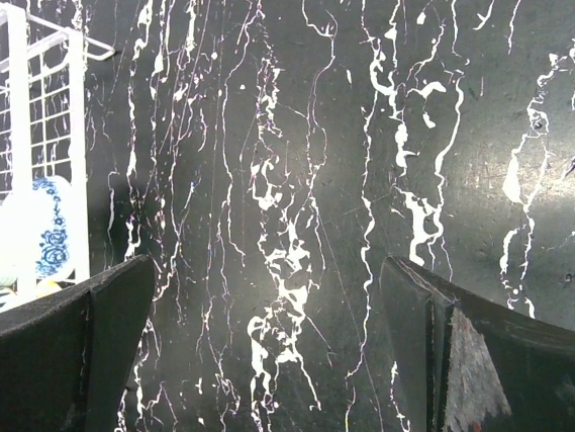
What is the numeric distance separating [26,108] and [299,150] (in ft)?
0.845

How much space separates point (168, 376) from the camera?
1.341 ft

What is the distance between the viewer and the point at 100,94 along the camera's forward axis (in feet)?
1.547

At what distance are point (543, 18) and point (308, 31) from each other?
0.158m

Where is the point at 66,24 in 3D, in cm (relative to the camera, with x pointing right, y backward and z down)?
(-28.8, -51.4, -24.8)

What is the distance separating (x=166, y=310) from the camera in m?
0.409

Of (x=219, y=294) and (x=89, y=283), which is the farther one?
(x=219, y=294)

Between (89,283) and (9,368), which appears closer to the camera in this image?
(9,368)

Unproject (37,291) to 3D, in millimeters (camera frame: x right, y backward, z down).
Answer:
(-269, -424, 81)

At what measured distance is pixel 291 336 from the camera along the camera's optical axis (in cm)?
32.1

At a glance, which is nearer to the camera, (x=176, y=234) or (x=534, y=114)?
(x=534, y=114)

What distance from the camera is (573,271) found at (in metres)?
0.215

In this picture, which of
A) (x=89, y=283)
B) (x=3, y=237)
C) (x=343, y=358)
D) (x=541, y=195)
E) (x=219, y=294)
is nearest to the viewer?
(x=89, y=283)

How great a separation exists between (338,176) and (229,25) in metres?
0.176

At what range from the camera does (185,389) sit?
0.394 m

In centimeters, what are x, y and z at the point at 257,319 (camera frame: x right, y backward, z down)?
(-2.6, -34.1, 8.8)

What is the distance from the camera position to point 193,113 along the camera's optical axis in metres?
0.382

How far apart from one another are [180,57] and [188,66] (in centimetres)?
1.6

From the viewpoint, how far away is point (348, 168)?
0.956 ft

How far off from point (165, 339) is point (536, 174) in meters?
0.361

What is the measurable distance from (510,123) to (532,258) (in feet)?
0.260

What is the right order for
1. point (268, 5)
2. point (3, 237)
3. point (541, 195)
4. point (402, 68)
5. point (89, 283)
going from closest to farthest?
1. point (89, 283)
2. point (541, 195)
3. point (402, 68)
4. point (268, 5)
5. point (3, 237)

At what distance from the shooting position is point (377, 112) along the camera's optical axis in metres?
0.278
